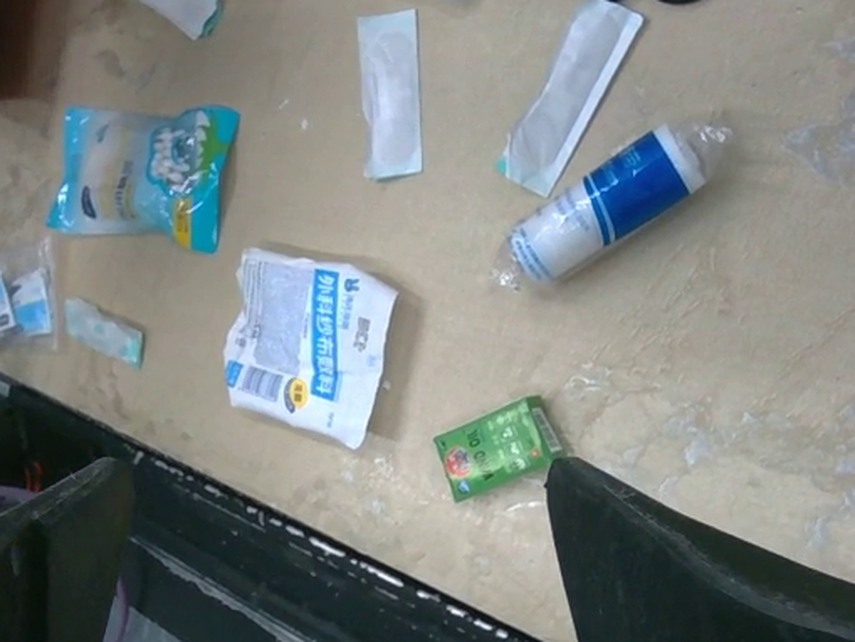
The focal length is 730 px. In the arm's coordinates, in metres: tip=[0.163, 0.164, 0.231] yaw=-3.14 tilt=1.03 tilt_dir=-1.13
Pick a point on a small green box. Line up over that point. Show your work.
Small green box: at (496, 447)
Going straight down, the gripper lands at: (629, 426)
Error right in the picture ~ -0.056 m
Error up in the picture ~ -0.012 m
Picture right, in the arm's axes = (cos(yaw), sin(yaw)) = (cos(-3.14), sin(-3.14)) = (-1.000, -0.002)
Picture up, in the arm's axes = (-sin(yaw), cos(yaw)) = (0.002, -1.000)
Move = error right * picture right + error up * picture up = -0.056 * (-1.000, -0.002) + (-0.012) * (0.002, -1.000) = (0.056, 0.012) m
Goal = tip + move = (0.163, 0.164) + (0.056, 0.012) = (0.219, 0.176) m
Distance to move = sqrt(0.056**2 + 0.012**2) = 0.057 m
Lined up already (within 0.02 m)? 0.057 >= 0.02, so no
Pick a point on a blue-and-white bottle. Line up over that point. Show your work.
Blue-and-white bottle: at (612, 200)
Going straight down, the gripper lands at: (629, 426)
Error right in the picture ~ 0.002 m
Error up in the picture ~ 0.095 m
Picture right, in the arm's axes = (cos(yaw), sin(yaw)) = (cos(-3.14), sin(-3.14)) = (-1.000, -0.002)
Picture up, in the arm's axes = (-sin(yaw), cos(yaw)) = (0.002, -1.000)
Move = error right * picture right + error up * picture up = 0.002 * (-1.000, -0.002) + 0.095 * (0.002, -1.000) = (-0.002, -0.095) m
Goal = tip + move = (0.163, 0.164) + (-0.002, -0.095) = (0.161, 0.069) m
Distance to move = sqrt((-0.002)**2 + (-0.095)**2) = 0.095 m
Lined up already (within 0.02 m)? 0.095 >= 0.02, so no
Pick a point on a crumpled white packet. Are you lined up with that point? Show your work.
Crumpled white packet: at (313, 343)
Going straight down, the gripper lands at: (629, 426)
Error right in the picture ~ -0.165 m
Error up in the picture ~ 0.042 m
Picture right, in the arm's axes = (cos(yaw), sin(yaw)) = (cos(-3.14), sin(-3.14)) = (-1.000, -0.002)
Picture up, in the arm's axes = (-sin(yaw), cos(yaw)) = (0.002, -1.000)
Move = error right * picture right + error up * picture up = -0.165 * (-1.000, -0.002) + 0.042 * (0.002, -1.000) = (0.165, -0.042) m
Goal = tip + move = (0.163, 0.164) + (0.165, -0.042) = (0.328, 0.122) m
Distance to move = sqrt(0.165**2 + (-0.042)**2) = 0.170 m
Lined up (within 0.02 m)? 0.170 >= 0.02, so no
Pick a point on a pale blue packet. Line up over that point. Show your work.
Pale blue packet: at (141, 170)
Going straight down, the gripper lands at: (629, 426)
Error right in the picture ~ -0.306 m
Error up in the picture ~ 0.162 m
Picture right, in the arm's axes = (cos(yaw), sin(yaw)) = (cos(-3.14), sin(-3.14)) = (-1.000, -0.002)
Picture up, in the arm's axes = (-sin(yaw), cos(yaw)) = (0.002, -1.000)
Move = error right * picture right + error up * picture up = -0.306 * (-1.000, -0.002) + 0.162 * (0.002, -1.000) = (0.306, -0.161) m
Goal = tip + move = (0.163, 0.164) + (0.306, -0.161) = (0.469, 0.003) m
Distance to move = sqrt(0.306**2 + (-0.161)**2) = 0.346 m
Lined up already (within 0.02 m)? 0.346 >= 0.02, so no
